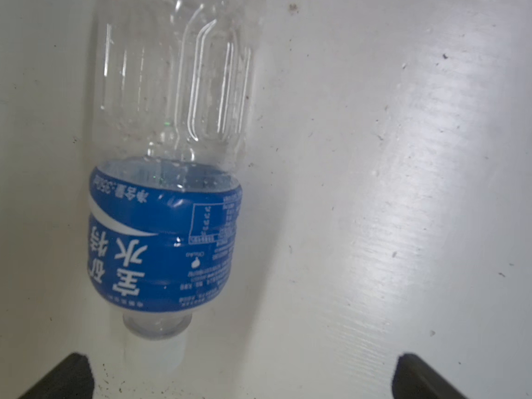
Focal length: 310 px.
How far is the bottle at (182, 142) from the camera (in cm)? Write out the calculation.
Actual span ≈ 8.0 cm
Opposite edges: (92, 132), (243, 150)
Span in pixels = √((243 - 92)² + (150 - 132)²) = 152 px
Depth = focal length × actual span / span in pixels = 310 × 8.0 / 152 = 16.3 cm
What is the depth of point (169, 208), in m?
0.11
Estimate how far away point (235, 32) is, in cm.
14.8
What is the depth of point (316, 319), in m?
0.18
